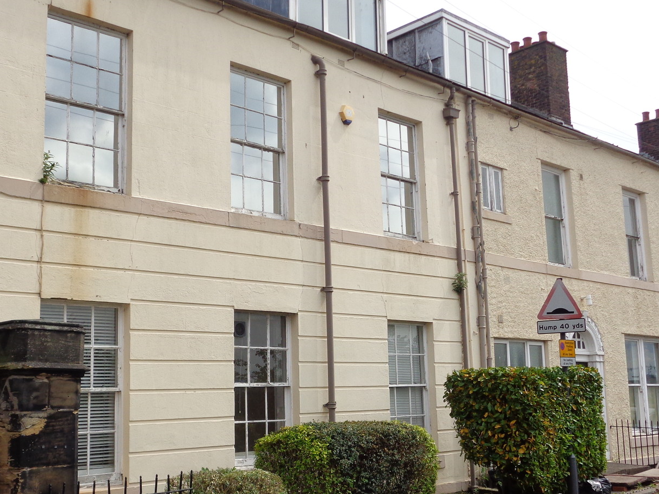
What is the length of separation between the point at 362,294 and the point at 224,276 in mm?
2751

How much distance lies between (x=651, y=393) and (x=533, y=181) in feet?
20.3

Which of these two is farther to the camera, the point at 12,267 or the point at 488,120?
the point at 488,120

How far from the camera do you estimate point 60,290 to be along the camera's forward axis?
9366 millimetres

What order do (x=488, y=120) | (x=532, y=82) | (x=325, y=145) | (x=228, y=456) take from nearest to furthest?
1. (x=228, y=456)
2. (x=325, y=145)
3. (x=488, y=120)
4. (x=532, y=82)

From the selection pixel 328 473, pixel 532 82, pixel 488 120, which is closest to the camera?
pixel 328 473

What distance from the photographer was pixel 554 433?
1143 cm

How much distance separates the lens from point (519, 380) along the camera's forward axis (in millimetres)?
11320

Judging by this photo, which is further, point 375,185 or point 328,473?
point 375,185

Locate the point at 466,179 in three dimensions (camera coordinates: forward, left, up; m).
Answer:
(15.28, -2.53, 1.24)

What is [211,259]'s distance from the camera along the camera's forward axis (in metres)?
10.9

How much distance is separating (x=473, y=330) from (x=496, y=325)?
0.69m

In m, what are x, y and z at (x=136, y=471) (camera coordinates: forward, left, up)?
(9.61, 2.30, -2.68)

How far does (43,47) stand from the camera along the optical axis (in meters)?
9.77

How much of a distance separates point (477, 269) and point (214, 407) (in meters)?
6.34

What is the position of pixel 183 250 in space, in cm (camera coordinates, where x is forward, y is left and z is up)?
(1063, 191, -5)

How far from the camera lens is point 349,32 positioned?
15.0 metres

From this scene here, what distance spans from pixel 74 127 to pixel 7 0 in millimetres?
1642

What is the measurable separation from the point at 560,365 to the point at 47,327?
8012 millimetres

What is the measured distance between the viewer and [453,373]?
12044mm

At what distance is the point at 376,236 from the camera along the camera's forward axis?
13325 millimetres

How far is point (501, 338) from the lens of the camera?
15.5 metres

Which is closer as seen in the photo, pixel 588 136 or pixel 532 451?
pixel 532 451
